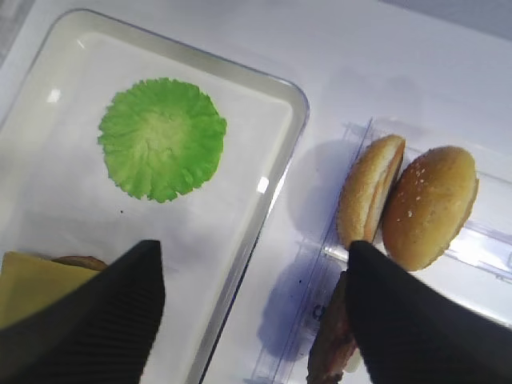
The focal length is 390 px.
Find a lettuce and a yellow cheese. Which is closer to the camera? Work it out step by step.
Lettuce: at (162, 128), depth ≈ 36.4 cm
Yellow cheese: at (34, 282), depth ≈ 31.3 cm
Compare the depths: 31.3 < 36.4
Closer: yellow cheese
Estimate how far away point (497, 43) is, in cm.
35.2
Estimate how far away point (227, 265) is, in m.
0.34
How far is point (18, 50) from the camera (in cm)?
39.7
